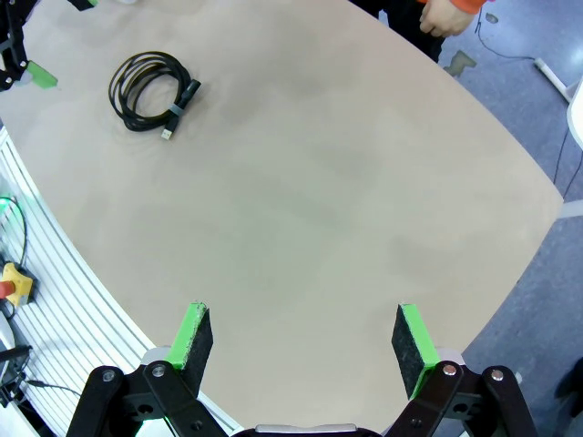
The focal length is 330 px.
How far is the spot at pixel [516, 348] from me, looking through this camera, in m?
1.226 metres.
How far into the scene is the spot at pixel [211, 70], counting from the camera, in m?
0.454 metres.
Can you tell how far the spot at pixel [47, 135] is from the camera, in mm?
470 millimetres.
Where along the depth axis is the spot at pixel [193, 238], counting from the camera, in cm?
43.9 centimetres.
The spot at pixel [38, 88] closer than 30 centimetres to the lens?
No.
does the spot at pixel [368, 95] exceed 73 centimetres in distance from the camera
No.
